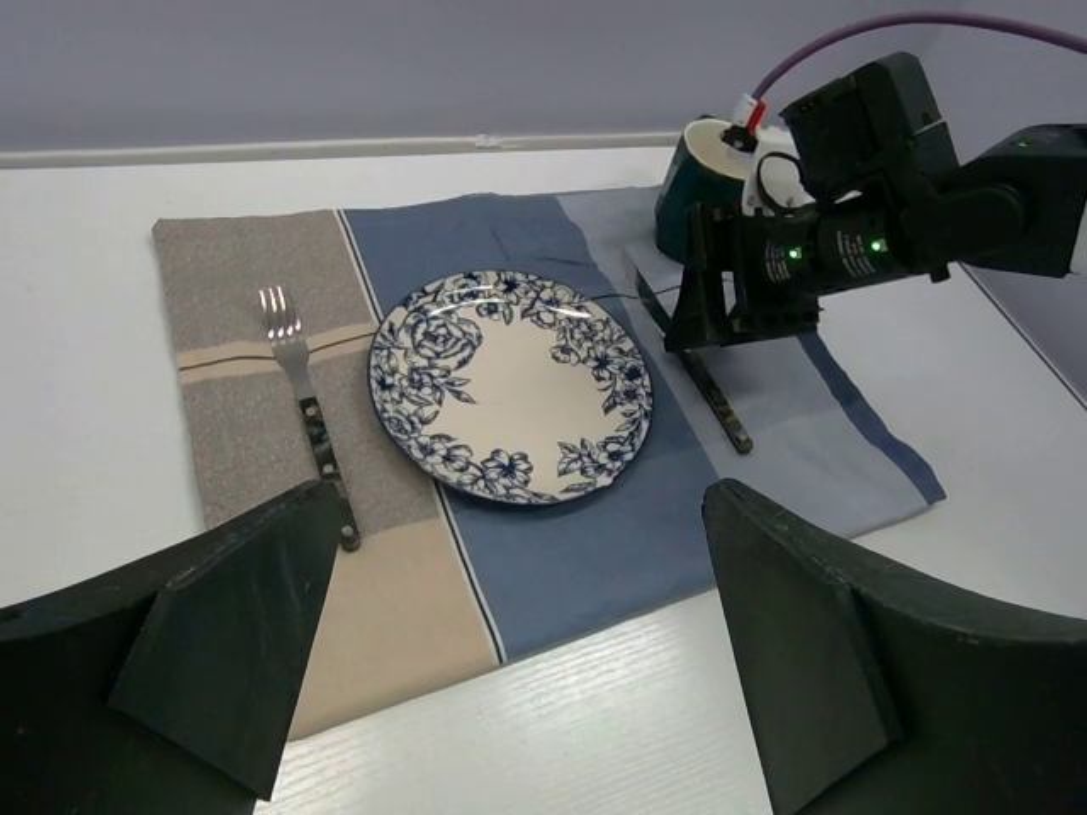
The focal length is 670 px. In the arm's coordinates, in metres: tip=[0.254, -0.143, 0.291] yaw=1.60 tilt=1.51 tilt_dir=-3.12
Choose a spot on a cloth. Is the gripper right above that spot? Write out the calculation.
Cloth: pixel (459, 586)
Spot straight below the gripper: (435, 731)
Offset right in the image ~ 0.007 m
Offset up in the image ~ 0.083 m
Image right, in the arm's axes = (cos(yaw), sin(yaw)) = (cos(1.60), sin(1.60)) = (-0.029, 1.000)
Image up, in the arm's axes = (-sin(yaw), cos(yaw)) = (-1.000, -0.029)
Move = offset right * image right + offset up * image up = 0.007 * (-0.029, 1.000) + 0.083 * (-1.000, -0.029) = (-0.083, 0.005) m
Target = tip + move = (0.254, -0.143) + (-0.083, 0.005) = (0.171, -0.138) m
Distance to move = sqrt((-0.083)**2 + 0.005**2) = 0.083 m
Lined up (within 0.02 m)? 0.083 >= 0.02, so no
